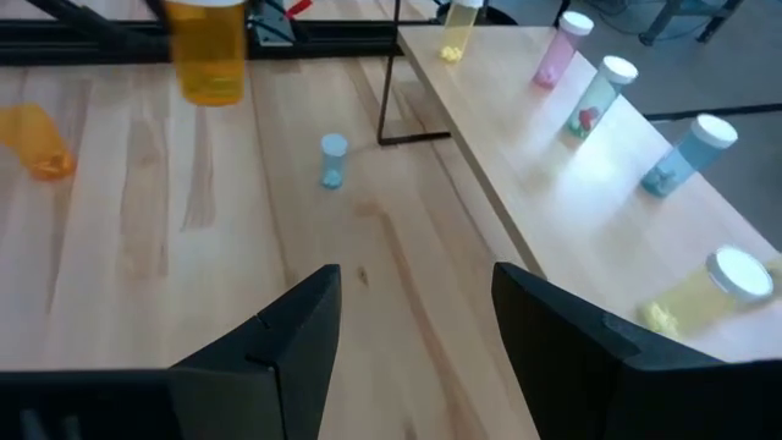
Q: With respect to the image's vertical axis, is the yellow bottle seen at (x=208, y=20) displaced down or up from the white cap seen at (x=712, y=128)?
A: up
Q: With respect to the image's vertical axis, is the pink bottle seen at (x=577, y=25) displaced down or up from the white cap seen at (x=712, y=128)?
A: up
Q: what side of the gripper is the white cap seen at (x=712, y=128) on, horizontally speaking, in this image?
A: right
Q: Should the pink bottle seen at (x=577, y=25) go left or right, in this view, to end up in line with the gripper?
A: left
Q: Which horizontal direction, as seen in the wrist camera image, should the yellow bottle seen at (x=208, y=20) be moved so it's aligned with the gripper?
A: right
Q: Measured from the camera, is the yellow bottle seen at (x=208, y=20) closer or farther than the pink bottle seen at (x=577, y=25)?
A: closer
